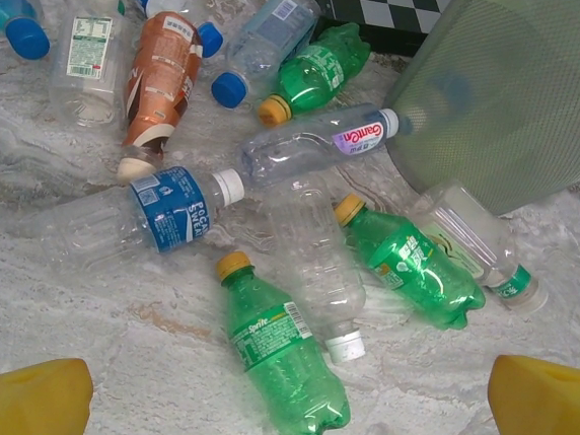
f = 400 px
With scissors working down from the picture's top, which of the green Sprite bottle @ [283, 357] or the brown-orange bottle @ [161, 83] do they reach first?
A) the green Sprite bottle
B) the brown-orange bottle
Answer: B)
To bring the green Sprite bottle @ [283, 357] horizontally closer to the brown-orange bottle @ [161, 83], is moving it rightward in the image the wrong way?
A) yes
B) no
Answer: A)
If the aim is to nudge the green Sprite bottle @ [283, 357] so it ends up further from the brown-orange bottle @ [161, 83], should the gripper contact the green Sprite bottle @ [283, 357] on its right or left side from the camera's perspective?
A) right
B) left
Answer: B)
